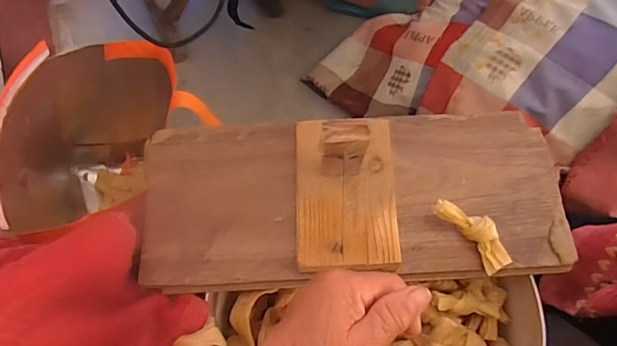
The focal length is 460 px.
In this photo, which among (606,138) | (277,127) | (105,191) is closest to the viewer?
(277,127)

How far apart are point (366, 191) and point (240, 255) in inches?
5.07

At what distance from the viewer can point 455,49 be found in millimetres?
682

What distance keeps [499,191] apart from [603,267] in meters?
0.158

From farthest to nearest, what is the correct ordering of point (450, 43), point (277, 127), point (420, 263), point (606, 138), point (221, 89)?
point (221, 89) → point (450, 43) → point (606, 138) → point (277, 127) → point (420, 263)

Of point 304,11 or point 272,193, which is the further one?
point 304,11

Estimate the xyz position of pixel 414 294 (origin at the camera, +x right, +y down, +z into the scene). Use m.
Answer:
(0.066, 0.076, 0.287)

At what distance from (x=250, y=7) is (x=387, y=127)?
57.1 cm

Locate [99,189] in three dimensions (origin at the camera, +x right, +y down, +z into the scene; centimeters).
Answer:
(-34.7, 2.8, 76.6)

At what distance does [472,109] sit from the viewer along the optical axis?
68.4cm

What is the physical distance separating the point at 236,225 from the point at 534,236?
27.2 cm

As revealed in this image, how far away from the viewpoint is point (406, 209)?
43.2 cm

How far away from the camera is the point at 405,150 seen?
1.479 ft

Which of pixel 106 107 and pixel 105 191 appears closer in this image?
pixel 106 107

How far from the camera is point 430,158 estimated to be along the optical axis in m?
0.449

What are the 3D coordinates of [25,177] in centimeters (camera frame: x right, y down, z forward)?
(-31.9, 0.5, 52.0)

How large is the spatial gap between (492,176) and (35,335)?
0.394m

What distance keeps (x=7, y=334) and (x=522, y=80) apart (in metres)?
0.640

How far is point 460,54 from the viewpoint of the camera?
67.7cm

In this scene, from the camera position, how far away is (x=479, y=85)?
0.659 m

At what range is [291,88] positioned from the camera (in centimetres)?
85.9

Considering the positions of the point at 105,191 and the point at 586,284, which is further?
the point at 105,191

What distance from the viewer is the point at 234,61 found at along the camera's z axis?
0.890 meters
